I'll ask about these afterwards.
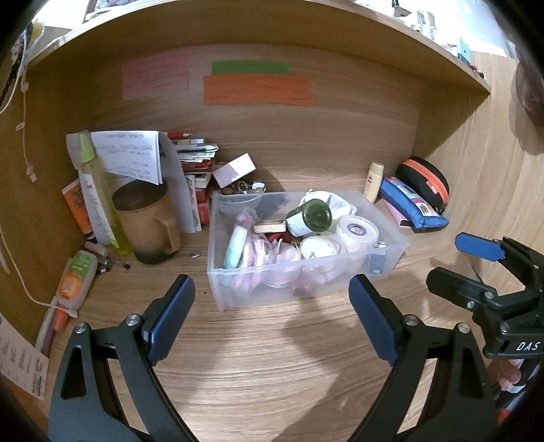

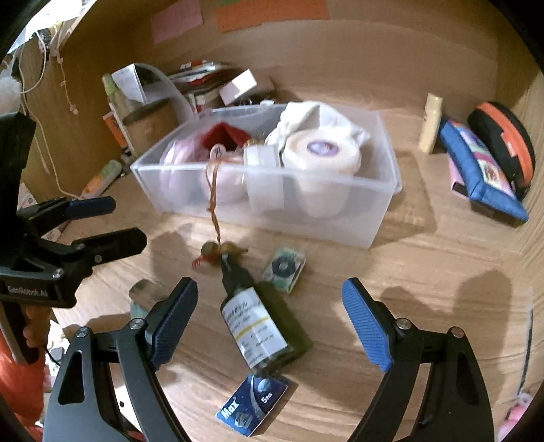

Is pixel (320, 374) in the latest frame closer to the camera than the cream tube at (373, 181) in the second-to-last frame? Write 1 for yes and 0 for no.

1

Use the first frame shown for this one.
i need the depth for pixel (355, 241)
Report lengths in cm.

24.8

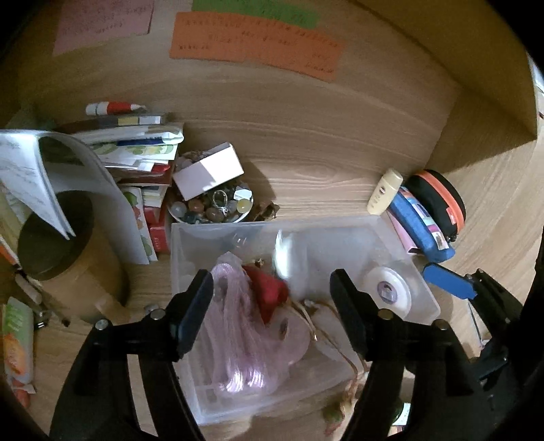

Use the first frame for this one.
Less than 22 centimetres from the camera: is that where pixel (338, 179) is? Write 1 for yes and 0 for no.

0

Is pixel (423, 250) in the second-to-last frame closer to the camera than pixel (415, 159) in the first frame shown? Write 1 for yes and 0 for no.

1

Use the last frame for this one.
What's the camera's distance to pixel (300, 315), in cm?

16.7

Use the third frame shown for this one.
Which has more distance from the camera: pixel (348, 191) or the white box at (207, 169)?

pixel (348, 191)

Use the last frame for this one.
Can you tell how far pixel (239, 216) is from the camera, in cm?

23.7

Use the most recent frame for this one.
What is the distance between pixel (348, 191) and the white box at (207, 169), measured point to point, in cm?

28.1

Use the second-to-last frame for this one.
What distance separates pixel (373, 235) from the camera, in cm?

15.7

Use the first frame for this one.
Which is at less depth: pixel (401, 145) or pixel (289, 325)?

pixel (289, 325)

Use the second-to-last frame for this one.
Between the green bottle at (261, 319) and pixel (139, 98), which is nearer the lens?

green bottle at (261, 319)

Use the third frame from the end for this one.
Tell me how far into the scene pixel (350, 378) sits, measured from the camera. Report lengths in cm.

16.0

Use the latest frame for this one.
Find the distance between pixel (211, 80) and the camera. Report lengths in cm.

19.5

